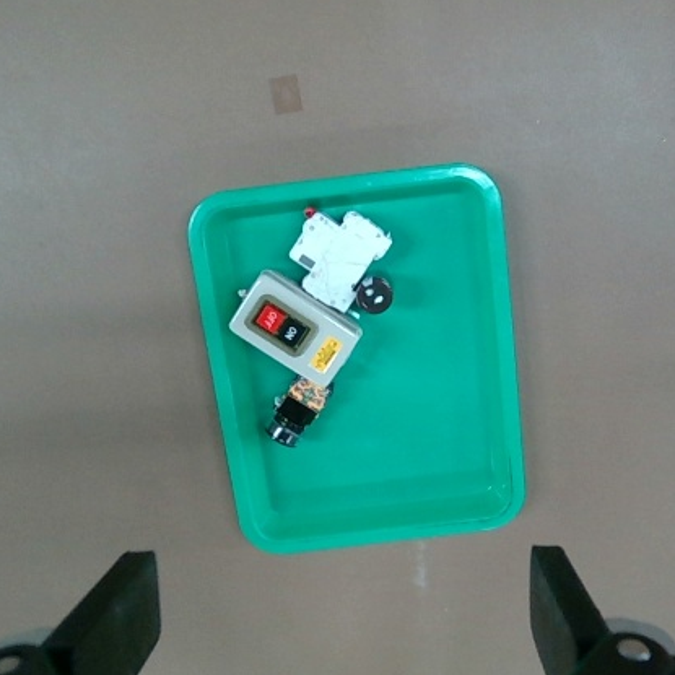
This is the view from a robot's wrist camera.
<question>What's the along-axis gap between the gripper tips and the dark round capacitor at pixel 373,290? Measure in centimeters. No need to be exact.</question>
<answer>Something like 36 centimeters.</answer>
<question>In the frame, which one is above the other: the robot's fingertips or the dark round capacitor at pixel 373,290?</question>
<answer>In the frame, the dark round capacitor at pixel 373,290 is above the robot's fingertips.</answer>
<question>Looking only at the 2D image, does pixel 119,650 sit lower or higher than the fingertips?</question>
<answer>In the 2D image, pixel 119,650 appears lower than the fingertips.</answer>
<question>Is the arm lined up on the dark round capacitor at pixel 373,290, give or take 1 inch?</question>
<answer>no</answer>
